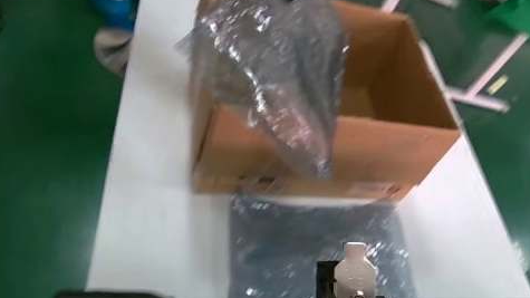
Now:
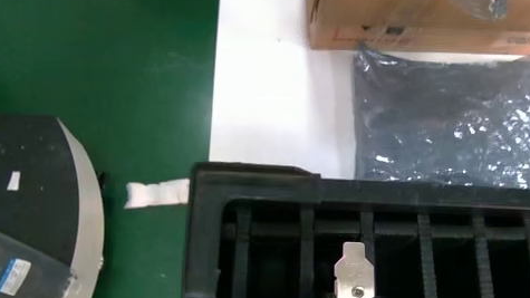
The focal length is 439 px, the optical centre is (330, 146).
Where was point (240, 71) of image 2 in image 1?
[125, 213]
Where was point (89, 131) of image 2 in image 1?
out of view
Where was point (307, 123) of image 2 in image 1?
[186, 260]
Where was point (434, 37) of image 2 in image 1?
[300, 185]
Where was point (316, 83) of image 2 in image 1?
[196, 223]
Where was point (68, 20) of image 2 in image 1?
out of view
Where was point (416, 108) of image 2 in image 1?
[283, 246]
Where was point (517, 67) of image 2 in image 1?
[368, 210]
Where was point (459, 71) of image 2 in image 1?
[320, 214]
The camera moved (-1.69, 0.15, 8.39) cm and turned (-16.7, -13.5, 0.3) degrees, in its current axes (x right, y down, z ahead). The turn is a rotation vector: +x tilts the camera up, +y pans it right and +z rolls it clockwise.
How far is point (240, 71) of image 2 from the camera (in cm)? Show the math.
Match in image 1: (125, 213)
Lens distortion: small
Without the rotation = (125, 213) rotated by (16.7, 13.5, -0.3) degrees = (241, 84)
Disparity in y = 84 - 71 = 13 px
Pixels from centre = 84 - 146 = -62 px
Depth = (focal length · move down - pixels from centre · move ahead) / disparity = (439 · 0.15 - (-62) · 8.39) / 13 = (65.85 - (-520.18)) / 13 = 586.03 / 13 = 45.1 cm
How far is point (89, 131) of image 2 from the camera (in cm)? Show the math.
Match in image 1: out of view, so can't triangulate
Depth by eye ≈ 103.3 cm
